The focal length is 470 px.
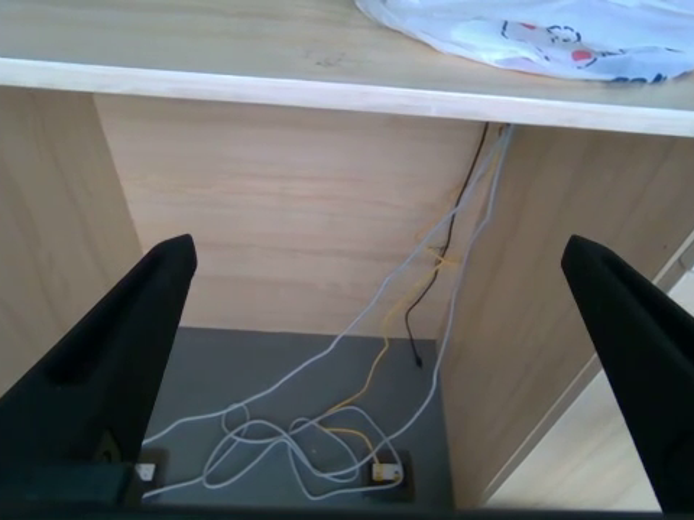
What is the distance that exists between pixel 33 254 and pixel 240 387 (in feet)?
2.063

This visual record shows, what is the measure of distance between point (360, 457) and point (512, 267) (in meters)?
0.595

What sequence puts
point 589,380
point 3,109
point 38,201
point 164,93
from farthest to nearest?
point 38,201 > point 3,109 > point 589,380 > point 164,93

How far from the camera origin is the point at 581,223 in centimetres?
61.7

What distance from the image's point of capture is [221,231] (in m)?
1.080

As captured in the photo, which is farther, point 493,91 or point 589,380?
point 589,380

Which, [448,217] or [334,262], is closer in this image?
[448,217]

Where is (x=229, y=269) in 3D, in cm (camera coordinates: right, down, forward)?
(-28.1, 2.5, 116.8)

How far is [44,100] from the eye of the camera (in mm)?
731

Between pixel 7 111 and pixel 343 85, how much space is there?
582mm

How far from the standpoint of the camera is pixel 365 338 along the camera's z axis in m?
1.330

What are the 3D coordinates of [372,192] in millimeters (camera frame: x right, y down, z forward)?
(54, -135, 994)

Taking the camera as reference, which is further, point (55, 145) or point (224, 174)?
point (224, 174)

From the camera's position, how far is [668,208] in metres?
0.459

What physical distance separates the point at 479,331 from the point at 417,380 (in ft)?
1.099

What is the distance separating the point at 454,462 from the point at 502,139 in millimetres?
718

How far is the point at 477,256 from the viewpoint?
100.2 centimetres

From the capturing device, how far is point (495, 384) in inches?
34.39

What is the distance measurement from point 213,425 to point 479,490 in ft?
2.036

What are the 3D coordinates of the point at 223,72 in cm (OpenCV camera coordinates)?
(-7.6, -11.6, 30.3)

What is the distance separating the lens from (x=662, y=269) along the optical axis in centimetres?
46.1

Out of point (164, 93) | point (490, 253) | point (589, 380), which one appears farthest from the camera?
point (490, 253)

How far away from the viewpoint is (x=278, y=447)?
1.130m
